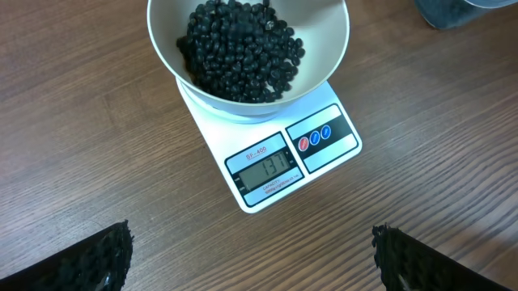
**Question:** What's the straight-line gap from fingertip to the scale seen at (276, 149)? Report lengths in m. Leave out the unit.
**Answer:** 0.184

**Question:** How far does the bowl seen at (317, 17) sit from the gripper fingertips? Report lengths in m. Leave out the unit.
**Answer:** 0.241

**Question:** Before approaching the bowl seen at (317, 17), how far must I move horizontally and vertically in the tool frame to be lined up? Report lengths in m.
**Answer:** right: 0.058 and up: 0.073

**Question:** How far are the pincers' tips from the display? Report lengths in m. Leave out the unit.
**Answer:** 0.179

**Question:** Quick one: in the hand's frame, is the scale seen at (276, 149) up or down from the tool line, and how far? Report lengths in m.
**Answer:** down: 0.053

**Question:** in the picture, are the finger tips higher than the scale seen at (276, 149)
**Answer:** no

